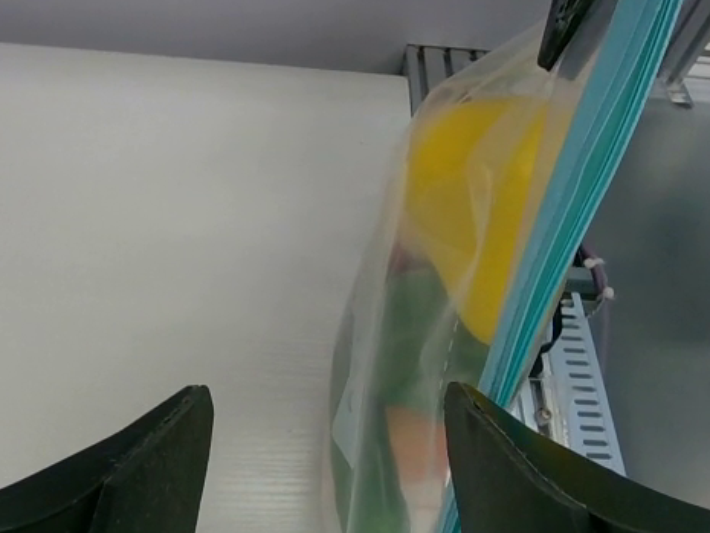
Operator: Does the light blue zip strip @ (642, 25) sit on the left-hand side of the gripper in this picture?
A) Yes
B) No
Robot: B
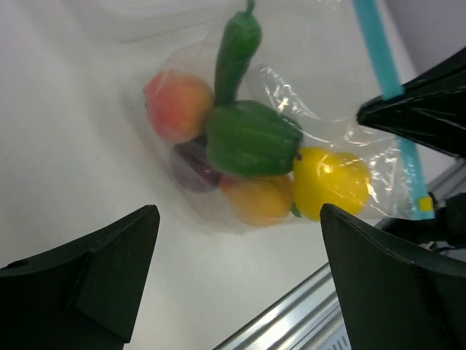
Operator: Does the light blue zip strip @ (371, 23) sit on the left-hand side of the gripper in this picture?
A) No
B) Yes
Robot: A
